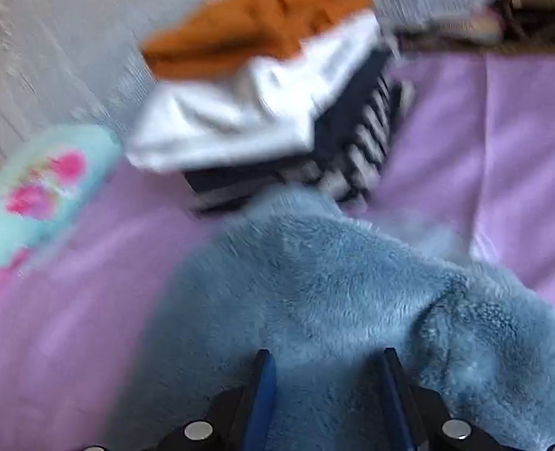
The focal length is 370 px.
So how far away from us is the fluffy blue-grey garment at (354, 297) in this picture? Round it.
~12 cm
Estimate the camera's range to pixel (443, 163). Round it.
~27 cm
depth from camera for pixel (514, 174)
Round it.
~22 cm
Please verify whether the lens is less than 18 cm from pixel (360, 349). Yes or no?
Yes
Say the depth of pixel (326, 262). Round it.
~13 cm
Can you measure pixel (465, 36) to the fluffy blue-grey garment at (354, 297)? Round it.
~48 cm
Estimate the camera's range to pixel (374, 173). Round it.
~28 cm
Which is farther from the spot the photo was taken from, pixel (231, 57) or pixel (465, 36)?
Pixel (465, 36)
